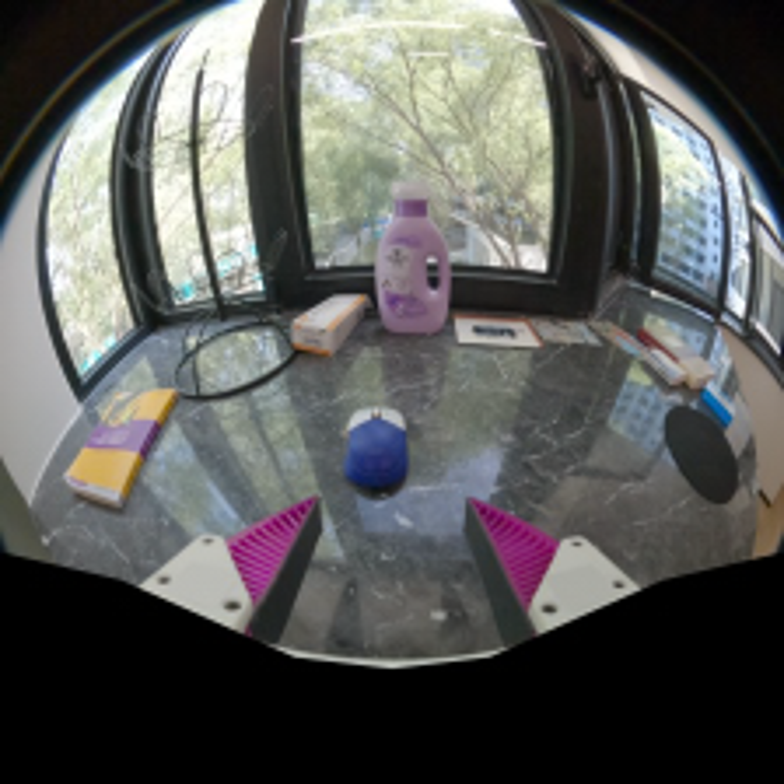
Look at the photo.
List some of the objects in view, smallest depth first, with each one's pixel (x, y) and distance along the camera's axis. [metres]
- blue computer mouse: [376, 456]; 0.281 m
- white and orange box: [323, 327]; 0.471 m
- purple detergent bottle: [407, 302]; 0.509 m
- white card: [519, 330]; 0.549 m

